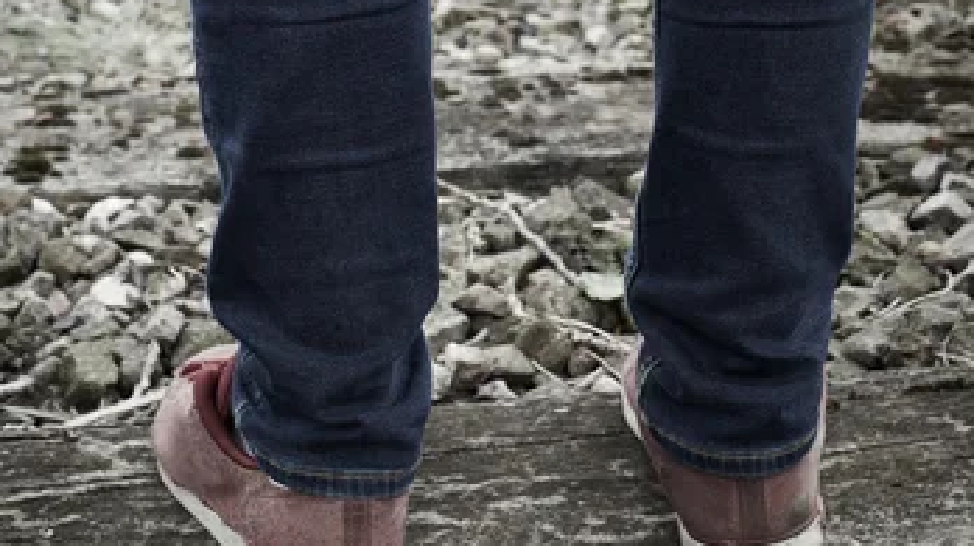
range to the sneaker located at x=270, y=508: 1.8 m
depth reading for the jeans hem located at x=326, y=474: 1.8 m
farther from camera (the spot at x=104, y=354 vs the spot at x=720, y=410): the spot at x=104, y=354
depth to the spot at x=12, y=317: 2.3 m
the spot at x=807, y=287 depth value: 1.7 m
